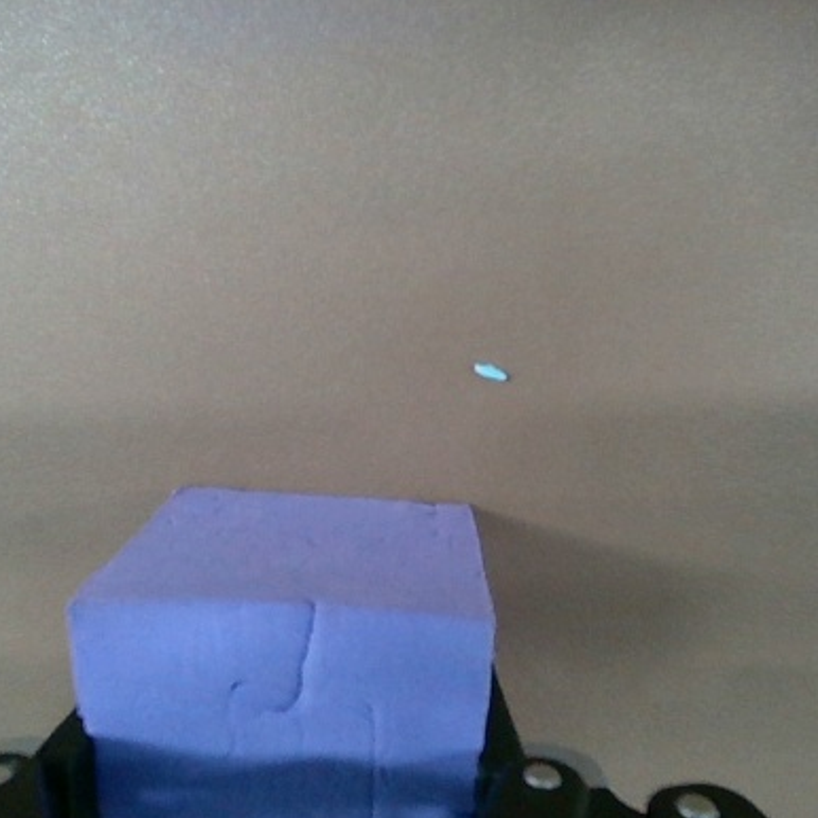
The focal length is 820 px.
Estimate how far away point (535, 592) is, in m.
0.167
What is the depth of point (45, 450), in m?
0.172
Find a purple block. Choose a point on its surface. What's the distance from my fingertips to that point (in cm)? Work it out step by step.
Where the fingertips would meet: at (302, 722), depth ≈ 16.4 cm
Purple block: at (285, 651), depth ≈ 11.7 cm
Ahead = object depth − fingertip depth = 11.7 − 16.4 = -4.7 cm
Right of the fingertips ≈ 0.1 cm
Down from the fingertips ≈ -2.8 cm
Distance = √(ahead² + right² + down²) = √((-4.7)² + 0.1² + (-2.8)²) = 5.5 cm
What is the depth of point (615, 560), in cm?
16.4
